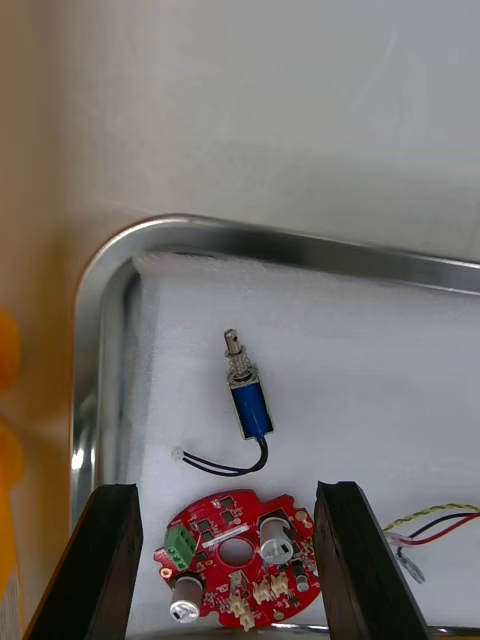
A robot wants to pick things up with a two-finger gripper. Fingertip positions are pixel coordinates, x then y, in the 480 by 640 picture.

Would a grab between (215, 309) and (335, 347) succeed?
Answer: No

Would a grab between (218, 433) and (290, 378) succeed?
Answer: Yes

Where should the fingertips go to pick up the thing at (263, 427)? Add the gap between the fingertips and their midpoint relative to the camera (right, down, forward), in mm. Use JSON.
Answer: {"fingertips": [[212, 412], [292, 399]], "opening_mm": 38, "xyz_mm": [10, 45, 185]}

